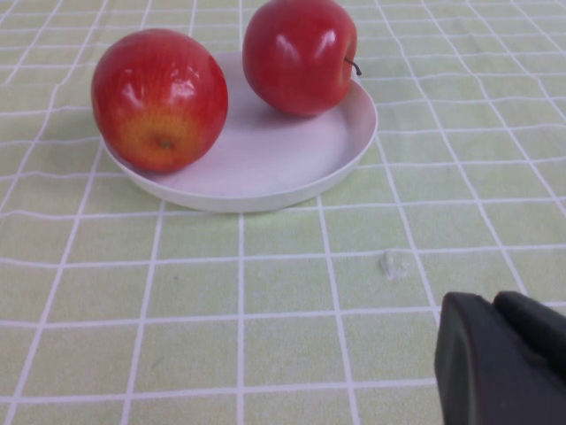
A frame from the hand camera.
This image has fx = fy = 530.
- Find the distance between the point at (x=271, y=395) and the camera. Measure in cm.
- The point at (x=271, y=395) sits about 23.9 cm away.
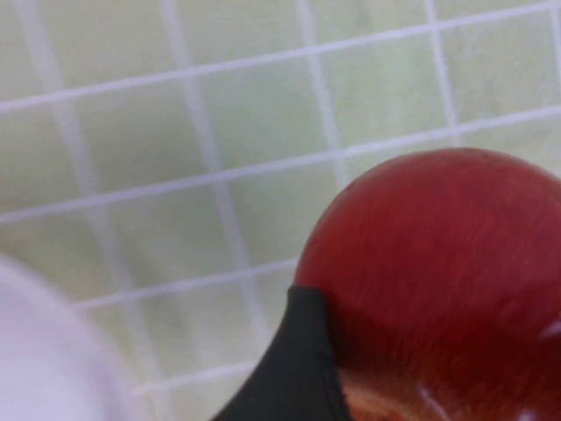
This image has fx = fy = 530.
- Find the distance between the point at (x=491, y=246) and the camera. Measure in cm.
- The point at (x=491, y=246) sits about 9.3 cm away.
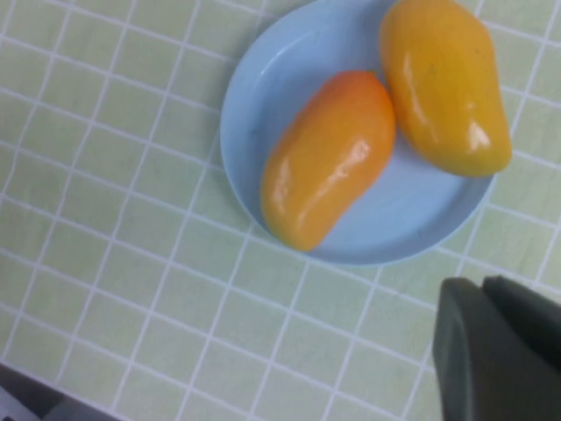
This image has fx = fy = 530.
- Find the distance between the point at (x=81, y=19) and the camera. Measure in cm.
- The point at (x=81, y=19) sits about 42.0 cm away.
